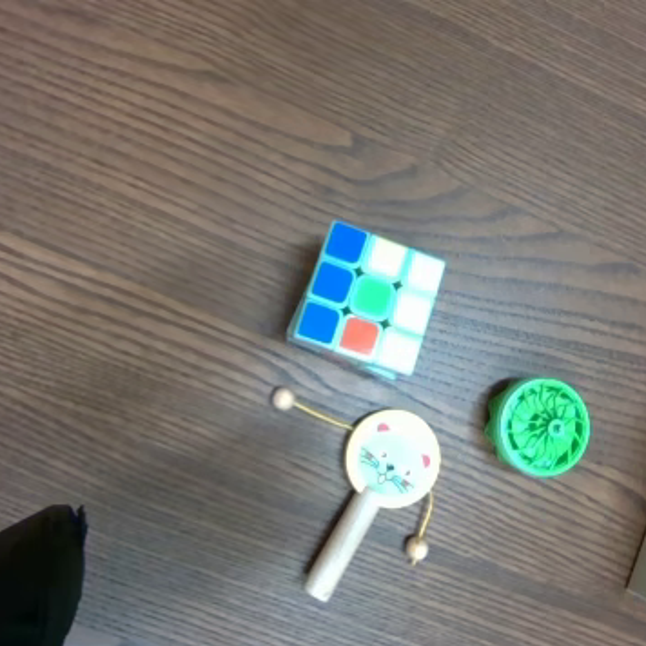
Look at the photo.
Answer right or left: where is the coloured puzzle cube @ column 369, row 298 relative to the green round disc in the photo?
left
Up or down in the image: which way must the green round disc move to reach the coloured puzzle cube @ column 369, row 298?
up
